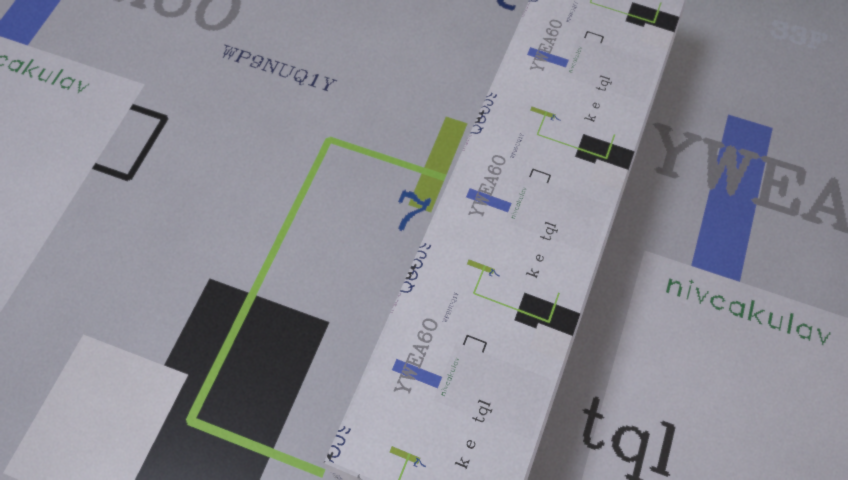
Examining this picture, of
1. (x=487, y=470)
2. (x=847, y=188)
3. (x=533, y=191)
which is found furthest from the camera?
(x=847, y=188)

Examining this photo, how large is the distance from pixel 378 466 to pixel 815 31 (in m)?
0.227

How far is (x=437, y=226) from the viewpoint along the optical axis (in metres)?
0.200

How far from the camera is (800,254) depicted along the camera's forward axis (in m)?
0.243

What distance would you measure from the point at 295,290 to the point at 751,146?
0.526ft

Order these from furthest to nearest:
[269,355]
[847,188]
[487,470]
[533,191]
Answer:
1. [847,188]
2. [269,355]
3. [533,191]
4. [487,470]

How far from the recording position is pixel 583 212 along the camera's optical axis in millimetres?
202

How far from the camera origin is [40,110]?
262mm

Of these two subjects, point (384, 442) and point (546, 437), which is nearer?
point (384, 442)

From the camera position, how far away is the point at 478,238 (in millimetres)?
198

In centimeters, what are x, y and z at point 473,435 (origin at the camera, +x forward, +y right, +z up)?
(17.8, 1.2, -4.6)

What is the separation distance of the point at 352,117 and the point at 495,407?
0.403 ft

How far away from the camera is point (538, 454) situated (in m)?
0.216

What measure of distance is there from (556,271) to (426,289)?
3.4 centimetres

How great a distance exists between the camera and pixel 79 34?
0.902 feet

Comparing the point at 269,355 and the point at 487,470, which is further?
the point at 269,355

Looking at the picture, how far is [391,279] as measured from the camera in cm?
23.8

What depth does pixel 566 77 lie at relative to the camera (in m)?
0.220

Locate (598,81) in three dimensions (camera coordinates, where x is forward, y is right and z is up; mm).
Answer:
(219, 50, 46)

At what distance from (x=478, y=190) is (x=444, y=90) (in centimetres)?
7.4

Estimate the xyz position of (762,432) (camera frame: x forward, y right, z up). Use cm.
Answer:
(22.0, 9.8, -5.6)

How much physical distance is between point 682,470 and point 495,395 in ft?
0.233
